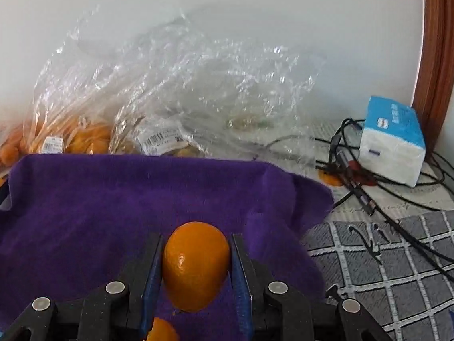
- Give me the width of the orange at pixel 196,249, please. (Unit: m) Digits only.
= 0.028
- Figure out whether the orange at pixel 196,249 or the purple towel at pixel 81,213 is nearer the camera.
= orange
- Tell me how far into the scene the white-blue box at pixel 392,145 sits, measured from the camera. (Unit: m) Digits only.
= 0.217
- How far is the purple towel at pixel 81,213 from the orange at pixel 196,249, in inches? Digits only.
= 7.6
